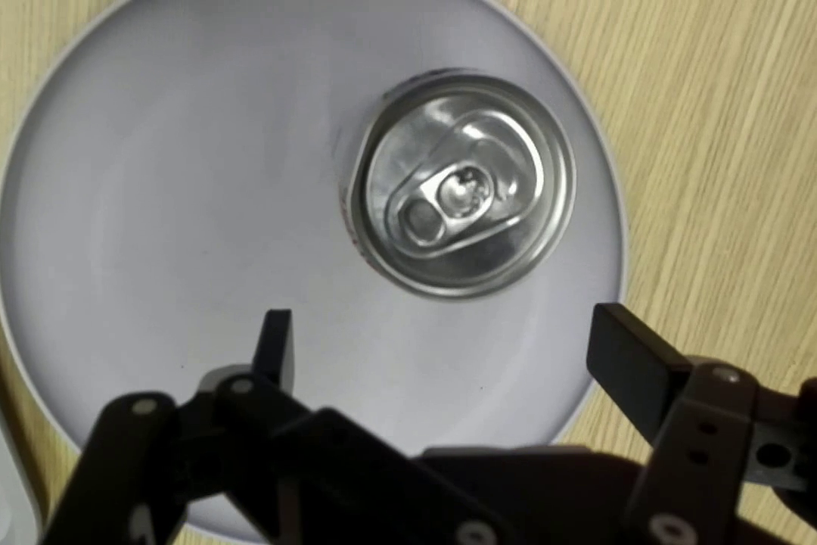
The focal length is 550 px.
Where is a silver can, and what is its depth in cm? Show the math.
Pixel: (458, 197)
Edge pixels: (428, 295), (496, 79)
Apparent size = √((496 - 428)² + (295 - 79)²) = 226 px
Real size ≈ 5.4 cm
Distance from the camera = focal length × real size / apparent size = 550 × 5.4 / 226 = 13.1 cm
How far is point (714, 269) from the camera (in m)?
0.246
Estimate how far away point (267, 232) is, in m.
0.240
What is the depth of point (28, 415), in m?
0.269
